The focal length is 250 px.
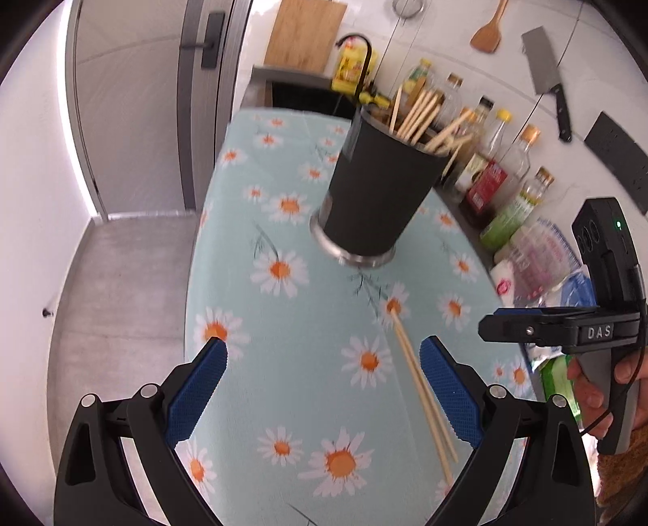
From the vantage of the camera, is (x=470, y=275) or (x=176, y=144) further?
(x=176, y=144)

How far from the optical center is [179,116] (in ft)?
2.792

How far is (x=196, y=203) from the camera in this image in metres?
1.313

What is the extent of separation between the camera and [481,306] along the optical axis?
324mm

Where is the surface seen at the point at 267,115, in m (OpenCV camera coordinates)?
(-0.142, -0.378, 0.511)

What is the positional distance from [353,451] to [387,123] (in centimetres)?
33.7

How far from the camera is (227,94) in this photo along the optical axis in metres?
0.835

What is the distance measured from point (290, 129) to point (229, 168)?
215 mm

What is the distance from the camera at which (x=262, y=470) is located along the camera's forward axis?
14.9cm

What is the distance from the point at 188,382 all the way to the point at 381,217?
225mm

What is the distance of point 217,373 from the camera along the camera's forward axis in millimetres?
97

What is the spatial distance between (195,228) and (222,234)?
1263mm

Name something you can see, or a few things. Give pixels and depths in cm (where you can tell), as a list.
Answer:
- cup (376, 194): 22.8 cm
- cutting board (307, 32)
- cleaver (544, 77)
- wooden spatula (488, 34)

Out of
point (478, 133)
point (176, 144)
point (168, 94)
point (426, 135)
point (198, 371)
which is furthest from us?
point (176, 144)

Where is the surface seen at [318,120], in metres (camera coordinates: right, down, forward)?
(-0.018, -0.385, 0.560)

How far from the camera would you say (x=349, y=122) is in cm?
61.1

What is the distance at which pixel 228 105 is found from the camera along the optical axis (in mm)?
884

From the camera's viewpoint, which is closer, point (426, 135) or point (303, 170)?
point (426, 135)
